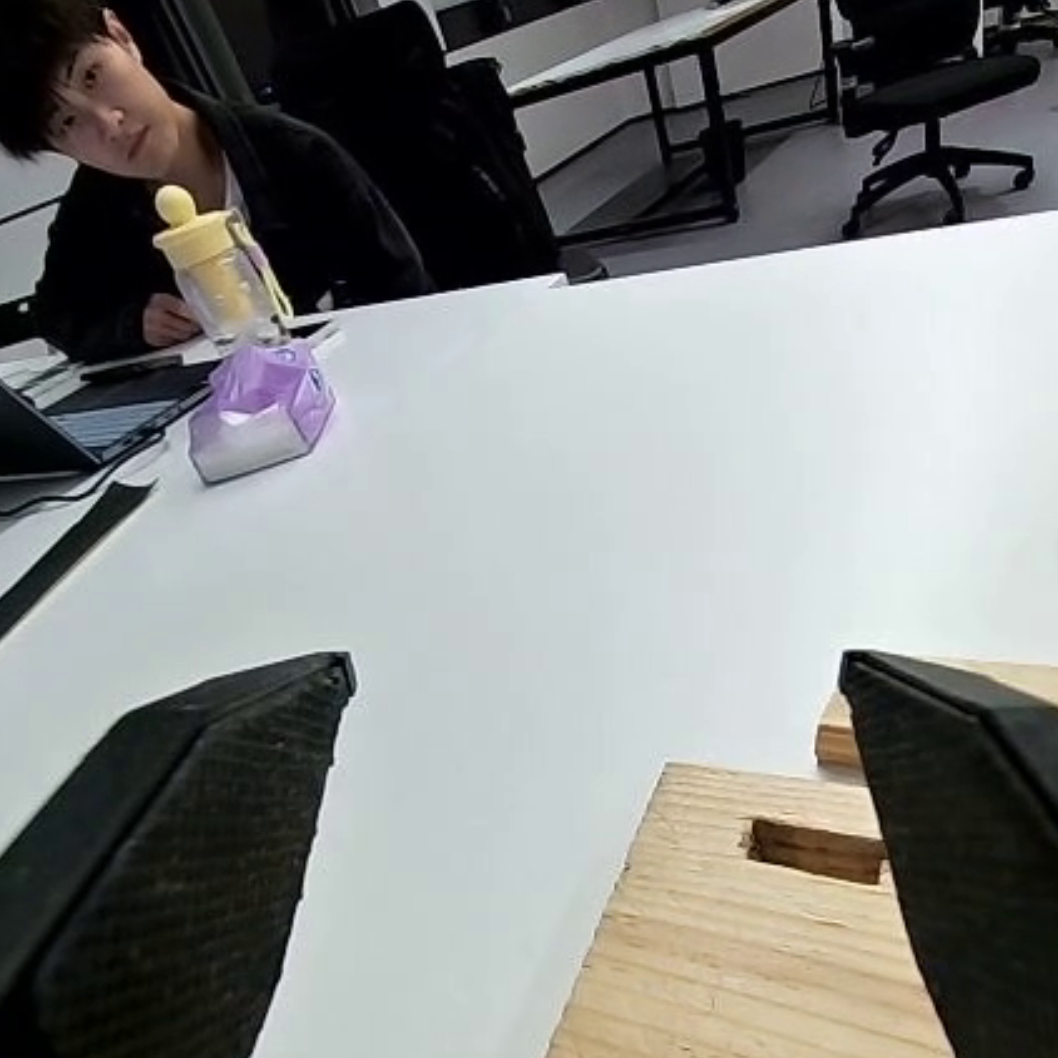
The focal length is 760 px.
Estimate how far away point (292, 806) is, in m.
0.08
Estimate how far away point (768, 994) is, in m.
0.18
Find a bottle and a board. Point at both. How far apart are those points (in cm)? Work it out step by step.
Bottle: at (229, 284), depth ~ 74.2 cm
Board: at (753, 1029), depth ~ 17.5 cm
Gap across the image ~ 56.5 cm
Depth gap = 74.2 - 17.5 = 56.7 cm
Total distance = sqrt(gap across the image**2 + depth gap**2) = sqrt(56.5**2 + 56.7**2) = 80.0 cm
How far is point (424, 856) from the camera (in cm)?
27.0
